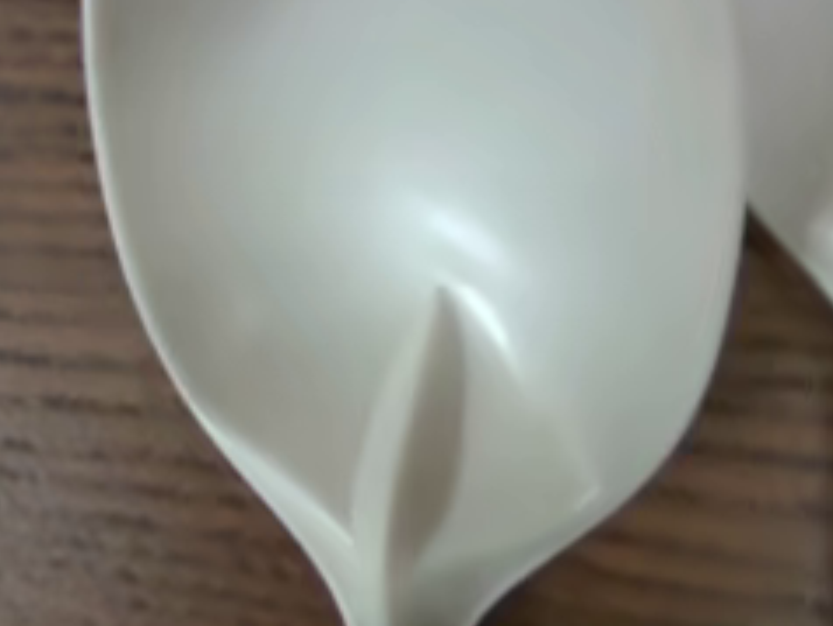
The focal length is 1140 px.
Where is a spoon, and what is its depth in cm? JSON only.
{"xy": [418, 61], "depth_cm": 6.8}
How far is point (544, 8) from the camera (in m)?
0.065
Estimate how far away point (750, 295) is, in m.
0.074
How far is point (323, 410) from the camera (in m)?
0.078
